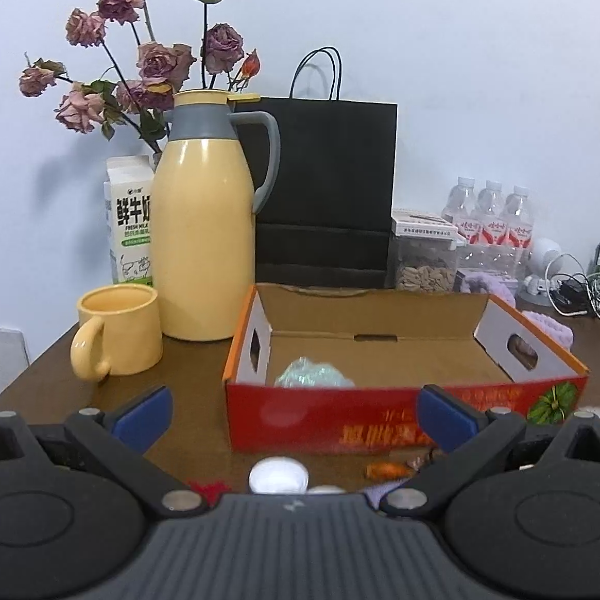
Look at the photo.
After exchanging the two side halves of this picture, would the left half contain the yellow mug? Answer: No
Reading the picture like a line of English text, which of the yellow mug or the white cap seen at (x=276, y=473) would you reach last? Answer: The white cap
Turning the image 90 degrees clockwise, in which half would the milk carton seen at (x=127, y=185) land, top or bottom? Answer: Top
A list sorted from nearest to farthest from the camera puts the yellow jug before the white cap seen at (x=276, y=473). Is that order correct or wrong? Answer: Wrong
